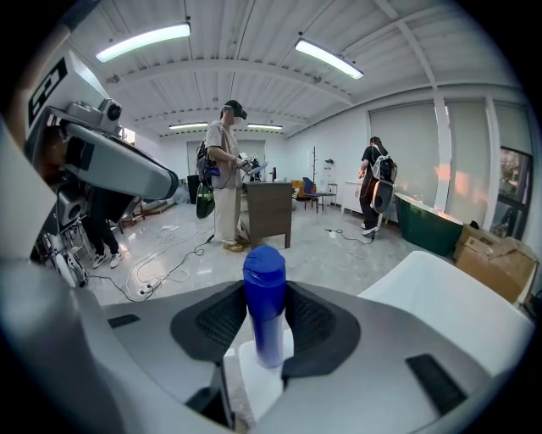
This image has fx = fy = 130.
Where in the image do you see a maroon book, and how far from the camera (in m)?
no maroon book visible
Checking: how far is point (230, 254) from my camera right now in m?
1.38 m
